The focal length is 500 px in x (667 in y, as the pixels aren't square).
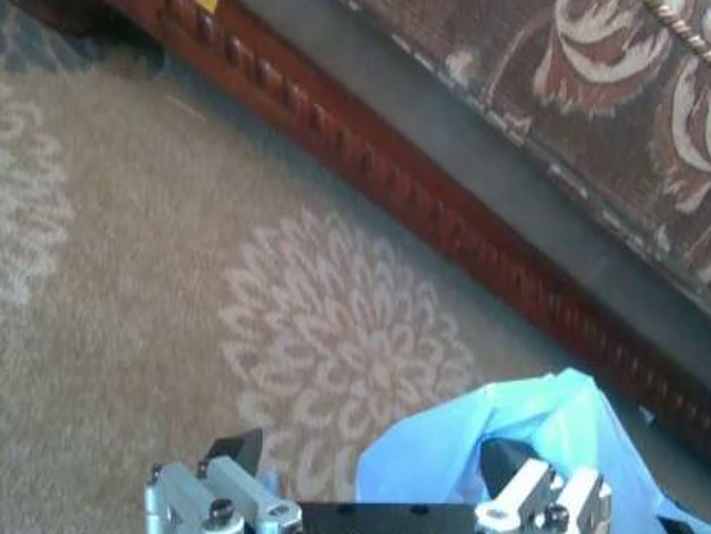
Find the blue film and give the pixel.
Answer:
(524, 428)

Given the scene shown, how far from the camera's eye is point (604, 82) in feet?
1.801

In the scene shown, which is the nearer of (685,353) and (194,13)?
(194,13)

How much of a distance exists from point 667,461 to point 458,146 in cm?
72.1

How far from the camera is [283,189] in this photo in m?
0.750

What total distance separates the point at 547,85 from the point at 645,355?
19.24 inches

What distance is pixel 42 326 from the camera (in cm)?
44.2

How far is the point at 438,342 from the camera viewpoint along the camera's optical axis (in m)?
0.782

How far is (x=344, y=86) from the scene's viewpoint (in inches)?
25.57

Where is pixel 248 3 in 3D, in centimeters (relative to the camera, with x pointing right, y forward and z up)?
(-13.0, 60.3, 23.8)

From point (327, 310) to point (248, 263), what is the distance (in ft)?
0.386

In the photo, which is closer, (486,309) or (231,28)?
(231,28)

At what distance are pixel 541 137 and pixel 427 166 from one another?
0.536 feet

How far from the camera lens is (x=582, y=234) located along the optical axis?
2.429 ft

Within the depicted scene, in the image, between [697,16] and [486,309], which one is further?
[486,309]

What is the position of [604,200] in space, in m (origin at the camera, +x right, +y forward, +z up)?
(0.301, 0.611, 0.061)

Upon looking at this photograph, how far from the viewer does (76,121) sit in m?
0.585

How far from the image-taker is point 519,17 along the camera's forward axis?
1.703ft
